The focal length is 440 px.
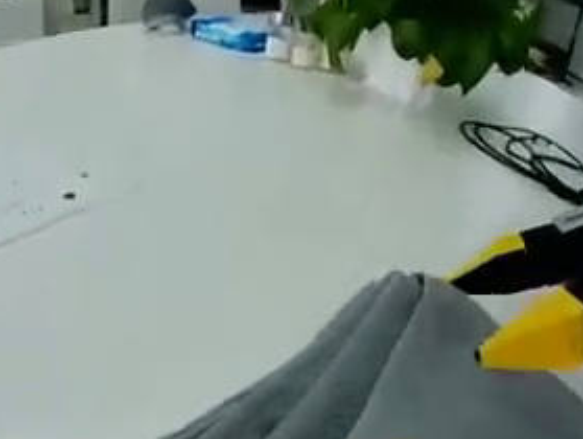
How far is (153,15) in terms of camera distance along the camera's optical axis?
81.4cm

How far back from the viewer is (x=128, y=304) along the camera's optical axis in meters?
0.247

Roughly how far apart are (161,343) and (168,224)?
0.111 m

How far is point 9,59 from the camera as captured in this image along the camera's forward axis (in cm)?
61.5

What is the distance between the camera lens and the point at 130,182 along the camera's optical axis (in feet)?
1.161

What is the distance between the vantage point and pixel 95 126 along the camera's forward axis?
431mm

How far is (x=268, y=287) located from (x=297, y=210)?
98 mm

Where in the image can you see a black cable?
(531, 151)

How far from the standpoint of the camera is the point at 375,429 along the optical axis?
17.7 centimetres

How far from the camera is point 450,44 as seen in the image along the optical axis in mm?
537

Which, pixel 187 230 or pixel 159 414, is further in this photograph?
pixel 187 230

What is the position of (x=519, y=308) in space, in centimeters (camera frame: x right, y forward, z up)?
(18.3, 31.3, -6.6)

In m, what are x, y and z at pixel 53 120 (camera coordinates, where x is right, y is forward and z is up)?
(-0.261, 0.433, 0.115)

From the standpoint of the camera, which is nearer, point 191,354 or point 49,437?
point 49,437

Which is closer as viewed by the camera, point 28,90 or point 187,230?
point 187,230

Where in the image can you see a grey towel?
(423, 412)

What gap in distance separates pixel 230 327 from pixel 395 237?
168 millimetres

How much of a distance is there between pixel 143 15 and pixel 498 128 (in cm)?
72.0

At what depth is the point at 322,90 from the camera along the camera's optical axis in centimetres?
64.1
